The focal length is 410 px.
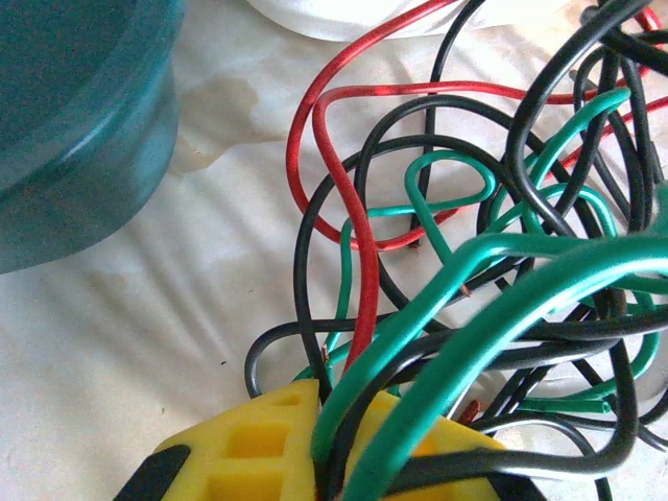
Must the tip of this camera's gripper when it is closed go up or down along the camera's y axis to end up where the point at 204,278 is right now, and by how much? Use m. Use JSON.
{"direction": "up", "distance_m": 0.027}

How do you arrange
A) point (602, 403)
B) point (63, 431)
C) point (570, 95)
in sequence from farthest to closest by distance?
point (570, 95)
point (602, 403)
point (63, 431)

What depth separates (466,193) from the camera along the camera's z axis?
0.139 metres

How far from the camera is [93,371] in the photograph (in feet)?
0.354

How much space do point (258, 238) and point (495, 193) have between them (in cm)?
7.5

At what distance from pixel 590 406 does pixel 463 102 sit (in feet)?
0.336

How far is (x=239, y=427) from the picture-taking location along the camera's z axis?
0.071m

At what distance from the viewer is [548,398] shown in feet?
0.419

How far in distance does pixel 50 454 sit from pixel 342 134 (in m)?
0.122

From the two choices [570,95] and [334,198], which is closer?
[334,198]

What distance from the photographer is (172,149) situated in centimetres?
12.0

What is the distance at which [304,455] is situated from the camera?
0.204 ft

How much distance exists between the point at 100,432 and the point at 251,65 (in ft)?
0.383

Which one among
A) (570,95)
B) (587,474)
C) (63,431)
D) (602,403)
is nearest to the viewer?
(587,474)

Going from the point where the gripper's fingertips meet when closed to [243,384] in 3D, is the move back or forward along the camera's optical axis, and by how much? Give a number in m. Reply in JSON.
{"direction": "forward", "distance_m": 0.021}

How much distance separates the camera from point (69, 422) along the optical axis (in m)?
0.105

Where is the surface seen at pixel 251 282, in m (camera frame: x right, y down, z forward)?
(-0.022, 0.008, 0.120)

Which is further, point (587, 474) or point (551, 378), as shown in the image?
point (551, 378)

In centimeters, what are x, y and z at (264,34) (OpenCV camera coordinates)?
(-2.1, -7.4, 13.7)

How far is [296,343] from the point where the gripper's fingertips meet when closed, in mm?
28

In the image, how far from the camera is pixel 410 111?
0.128 meters

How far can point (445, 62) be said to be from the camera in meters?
0.142

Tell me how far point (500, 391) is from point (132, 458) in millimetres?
107

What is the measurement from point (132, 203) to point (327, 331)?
59mm

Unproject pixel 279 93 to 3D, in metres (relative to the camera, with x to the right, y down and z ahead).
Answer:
(-0.016, -0.052, 0.134)

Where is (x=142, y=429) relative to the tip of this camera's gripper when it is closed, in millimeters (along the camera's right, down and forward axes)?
(-50, 12, 14)

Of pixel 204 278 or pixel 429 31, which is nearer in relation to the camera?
pixel 204 278
